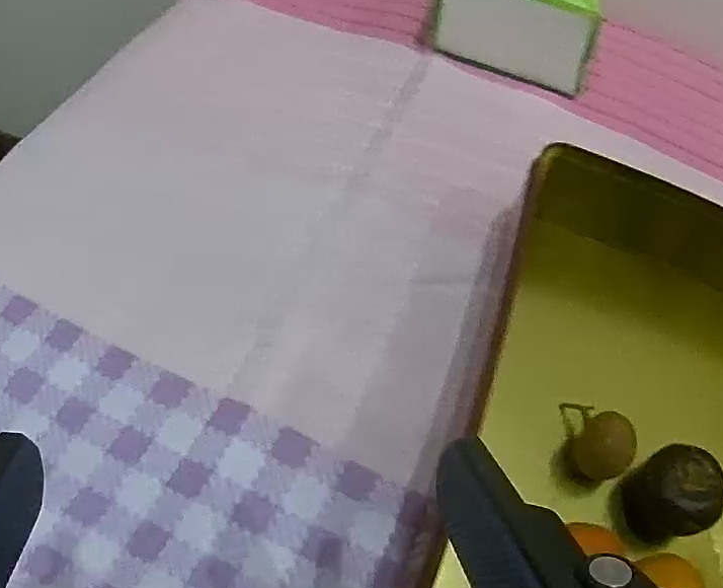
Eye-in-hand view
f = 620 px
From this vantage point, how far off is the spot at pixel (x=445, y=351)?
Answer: approx. 24.6 cm
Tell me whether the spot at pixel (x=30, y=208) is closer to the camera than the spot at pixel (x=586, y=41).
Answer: yes
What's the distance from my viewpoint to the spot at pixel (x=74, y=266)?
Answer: approx. 24.3 cm
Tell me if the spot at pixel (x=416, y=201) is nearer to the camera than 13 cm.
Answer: no
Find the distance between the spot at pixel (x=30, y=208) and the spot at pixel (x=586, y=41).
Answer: approx. 31.6 cm
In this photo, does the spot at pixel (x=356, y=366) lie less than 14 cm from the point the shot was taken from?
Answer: no
